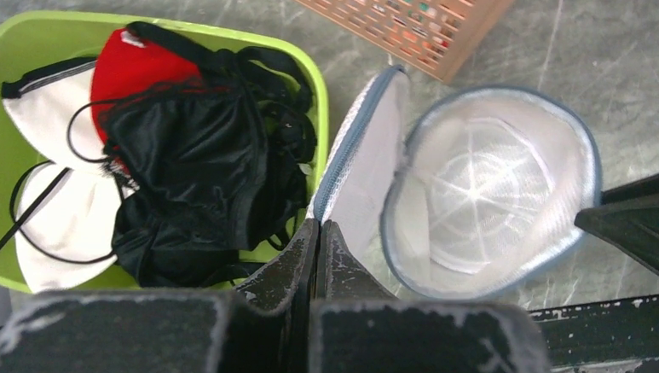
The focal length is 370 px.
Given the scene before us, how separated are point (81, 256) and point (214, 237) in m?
0.15

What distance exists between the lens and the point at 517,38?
0.39 metres

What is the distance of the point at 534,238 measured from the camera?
0.29m

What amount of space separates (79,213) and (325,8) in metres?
0.33

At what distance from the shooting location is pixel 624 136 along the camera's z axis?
14.83 inches

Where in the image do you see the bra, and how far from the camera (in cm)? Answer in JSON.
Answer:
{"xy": [137, 62], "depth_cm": 36.7}

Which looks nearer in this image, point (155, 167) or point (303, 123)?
point (155, 167)

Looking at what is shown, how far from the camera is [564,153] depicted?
0.934 feet

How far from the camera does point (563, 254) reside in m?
0.27

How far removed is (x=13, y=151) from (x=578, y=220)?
0.54 m

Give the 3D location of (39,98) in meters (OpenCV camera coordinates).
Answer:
(-0.305, -0.093, 0.390)

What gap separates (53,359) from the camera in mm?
31

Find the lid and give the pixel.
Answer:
[366,160]

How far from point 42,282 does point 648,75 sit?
0.64 meters

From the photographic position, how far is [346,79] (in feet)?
1.34

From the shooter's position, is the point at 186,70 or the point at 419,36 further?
the point at 186,70

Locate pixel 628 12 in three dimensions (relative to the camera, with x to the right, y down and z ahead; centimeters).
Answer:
(31.6, -18.3, 37.4)

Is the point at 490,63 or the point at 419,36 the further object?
the point at 490,63

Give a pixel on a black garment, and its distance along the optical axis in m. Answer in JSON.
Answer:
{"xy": [197, 160], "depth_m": 0.350}

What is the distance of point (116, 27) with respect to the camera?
358 millimetres
